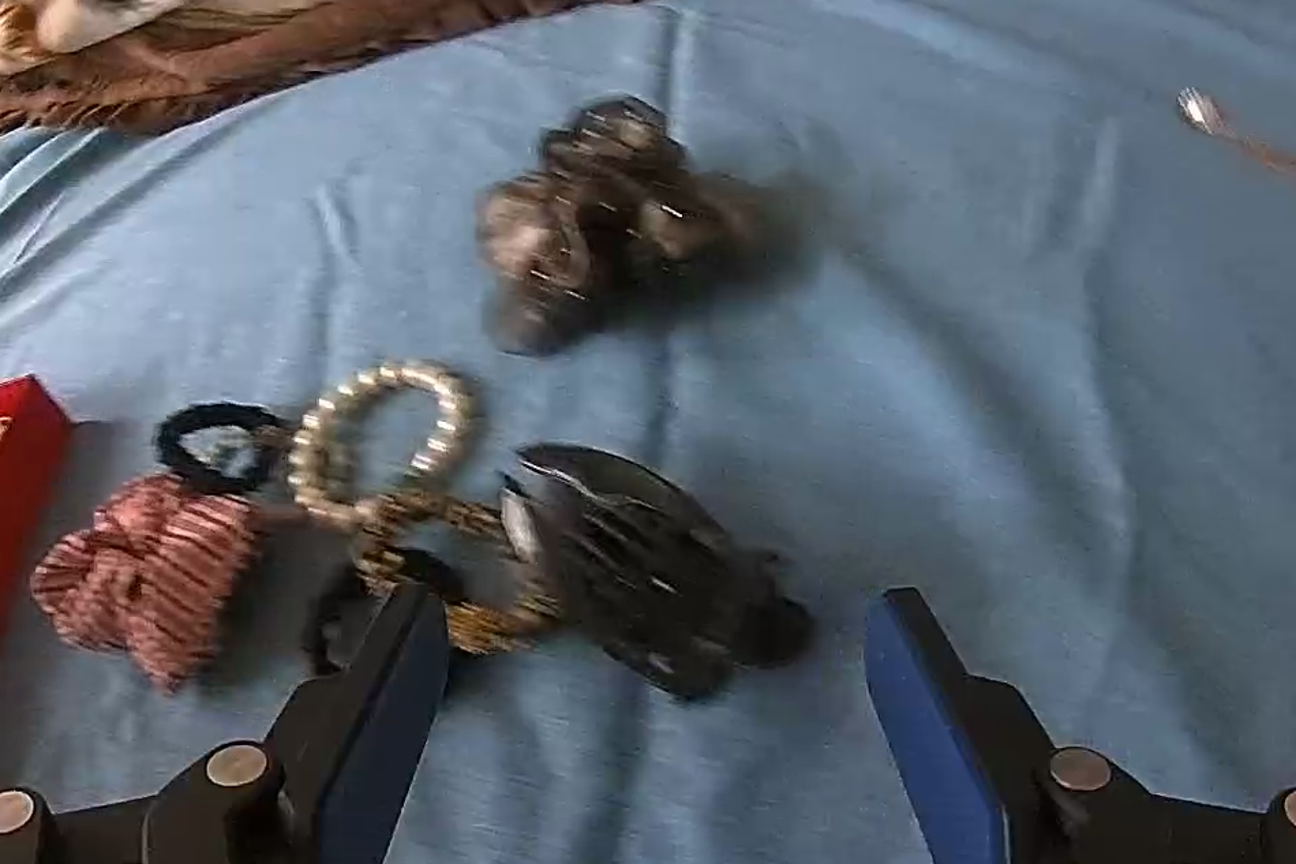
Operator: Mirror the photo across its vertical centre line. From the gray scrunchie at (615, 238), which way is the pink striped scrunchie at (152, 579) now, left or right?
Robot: right
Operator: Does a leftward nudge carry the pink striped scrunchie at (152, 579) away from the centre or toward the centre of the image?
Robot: away from the centre
